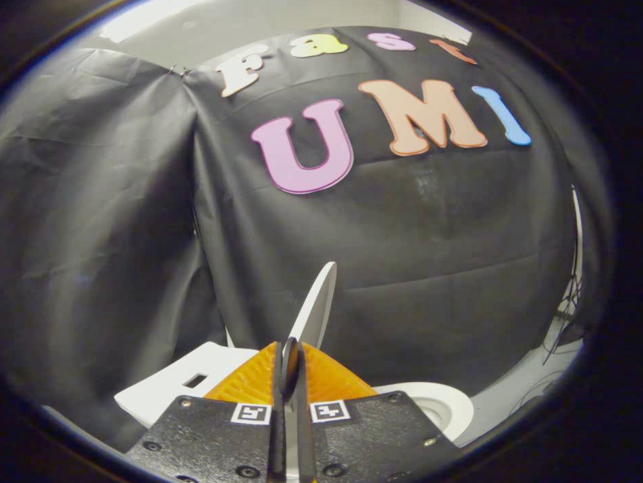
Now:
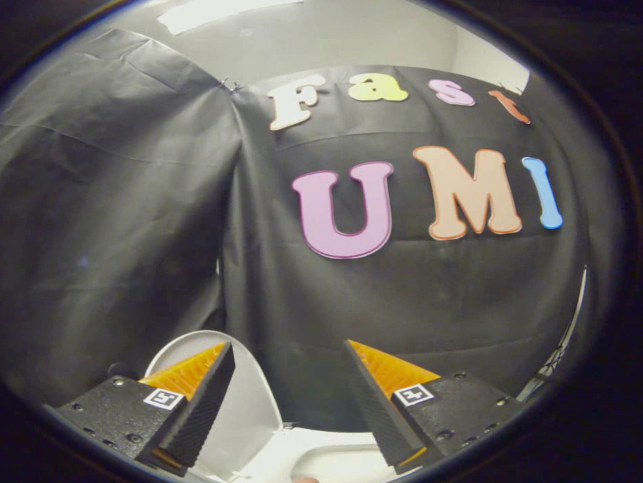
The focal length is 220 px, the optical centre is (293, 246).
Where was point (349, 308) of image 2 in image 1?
[330, 238]
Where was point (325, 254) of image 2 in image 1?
[296, 191]
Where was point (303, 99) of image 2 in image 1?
[249, 66]
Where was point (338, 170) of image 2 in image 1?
[291, 114]
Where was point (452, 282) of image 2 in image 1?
[431, 198]
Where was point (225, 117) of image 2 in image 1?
[178, 96]
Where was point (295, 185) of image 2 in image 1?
[254, 136]
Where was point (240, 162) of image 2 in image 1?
[198, 130]
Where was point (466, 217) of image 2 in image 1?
[426, 133]
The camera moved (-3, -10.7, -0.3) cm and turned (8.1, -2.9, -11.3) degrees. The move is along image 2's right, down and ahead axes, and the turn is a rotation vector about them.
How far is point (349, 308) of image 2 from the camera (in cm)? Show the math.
Same point in image 1: (330, 238)
Lens distortion: too large to triangulate
Depth by eye ≈ 53.5 cm
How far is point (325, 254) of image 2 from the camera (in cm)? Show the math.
Same point in image 1: (296, 191)
Lens distortion: too large to triangulate
Depth by eye ≈ 59.4 cm
